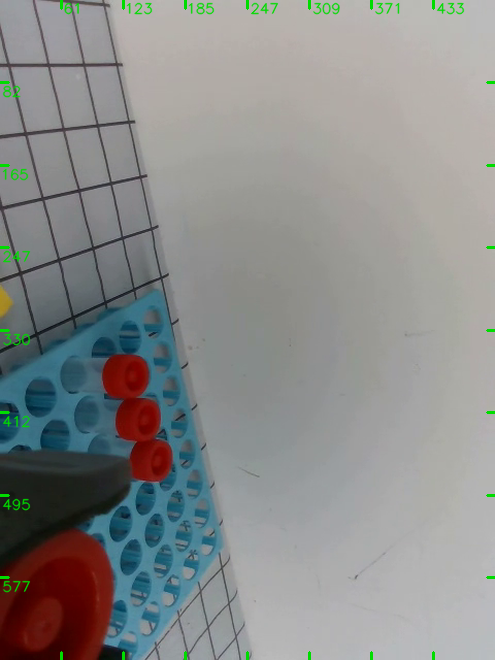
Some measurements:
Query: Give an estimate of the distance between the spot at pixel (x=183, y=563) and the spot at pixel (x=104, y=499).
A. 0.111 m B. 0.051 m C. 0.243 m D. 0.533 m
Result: D
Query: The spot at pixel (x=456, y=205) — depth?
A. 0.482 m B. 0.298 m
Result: A
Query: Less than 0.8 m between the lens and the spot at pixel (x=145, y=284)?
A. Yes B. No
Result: A
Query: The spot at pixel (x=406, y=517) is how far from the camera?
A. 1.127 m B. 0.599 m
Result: B
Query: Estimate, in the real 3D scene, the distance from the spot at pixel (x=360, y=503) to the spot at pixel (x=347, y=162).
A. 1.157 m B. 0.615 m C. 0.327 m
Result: C
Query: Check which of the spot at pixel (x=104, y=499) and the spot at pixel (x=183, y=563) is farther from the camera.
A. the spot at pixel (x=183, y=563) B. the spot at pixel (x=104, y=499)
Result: A
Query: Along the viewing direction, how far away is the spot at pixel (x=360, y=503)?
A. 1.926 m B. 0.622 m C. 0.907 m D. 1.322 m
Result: B
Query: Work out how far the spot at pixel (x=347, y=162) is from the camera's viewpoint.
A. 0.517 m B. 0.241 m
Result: A
